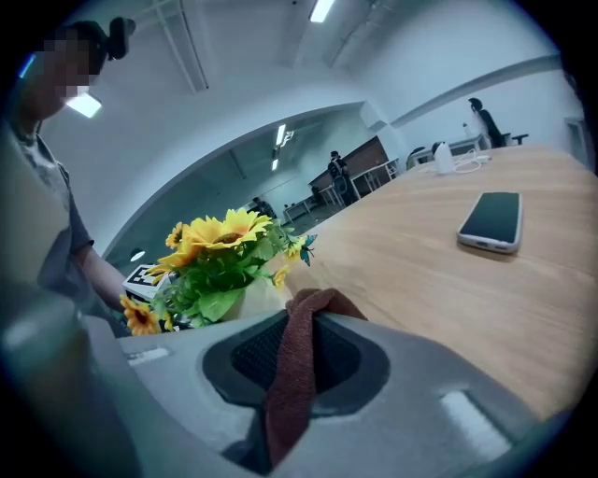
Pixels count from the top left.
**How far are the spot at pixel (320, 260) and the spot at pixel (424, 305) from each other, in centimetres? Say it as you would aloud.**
Twenty-two centimetres.

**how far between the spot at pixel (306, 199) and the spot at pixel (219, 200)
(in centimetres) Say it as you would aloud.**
Three hundred thirty-four centimetres.

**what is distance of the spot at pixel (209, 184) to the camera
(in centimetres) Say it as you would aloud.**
Four hundred forty-nine centimetres.

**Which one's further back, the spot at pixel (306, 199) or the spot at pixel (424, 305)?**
The spot at pixel (306, 199).

